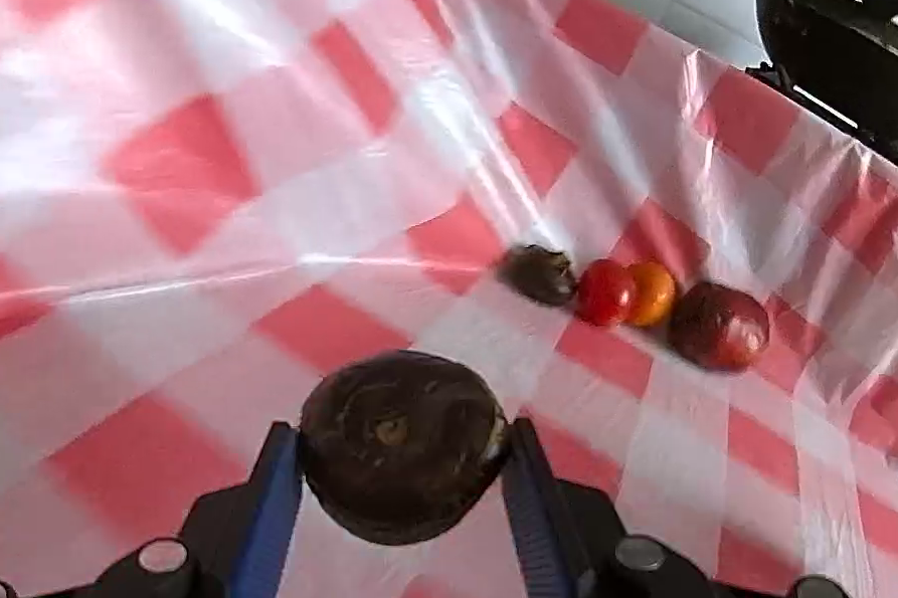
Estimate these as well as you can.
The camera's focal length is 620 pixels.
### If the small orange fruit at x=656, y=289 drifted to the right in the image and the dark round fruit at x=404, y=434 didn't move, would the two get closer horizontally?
no

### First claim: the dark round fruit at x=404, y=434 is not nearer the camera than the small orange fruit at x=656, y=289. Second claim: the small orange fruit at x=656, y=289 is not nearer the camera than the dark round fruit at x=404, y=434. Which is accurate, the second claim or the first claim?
the second claim

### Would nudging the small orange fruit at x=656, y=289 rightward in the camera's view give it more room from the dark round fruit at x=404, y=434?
yes

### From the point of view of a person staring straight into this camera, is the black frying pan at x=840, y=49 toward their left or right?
left

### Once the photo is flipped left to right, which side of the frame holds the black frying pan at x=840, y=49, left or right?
left

